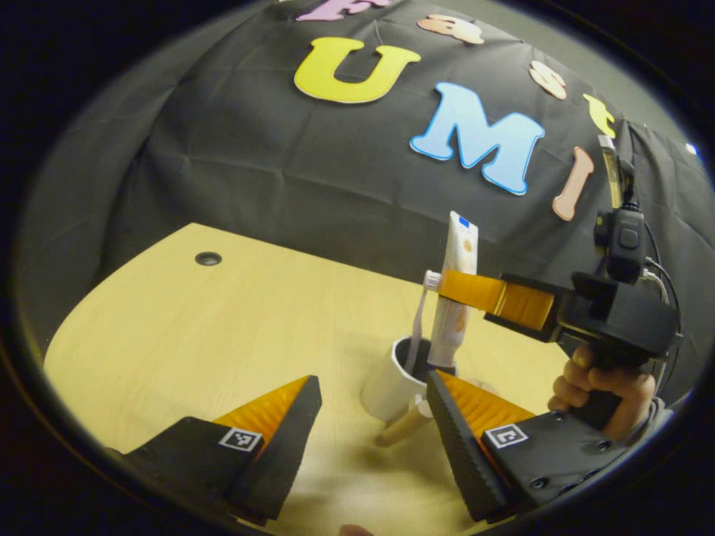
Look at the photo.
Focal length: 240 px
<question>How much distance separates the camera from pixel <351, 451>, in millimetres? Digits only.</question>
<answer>200</answer>
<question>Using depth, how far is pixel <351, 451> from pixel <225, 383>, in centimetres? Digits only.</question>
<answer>18.2</answer>
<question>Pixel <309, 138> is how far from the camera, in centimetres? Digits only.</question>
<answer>59.0</answer>
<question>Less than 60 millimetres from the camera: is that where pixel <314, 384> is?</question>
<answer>no</answer>
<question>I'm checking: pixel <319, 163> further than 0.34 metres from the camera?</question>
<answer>yes</answer>
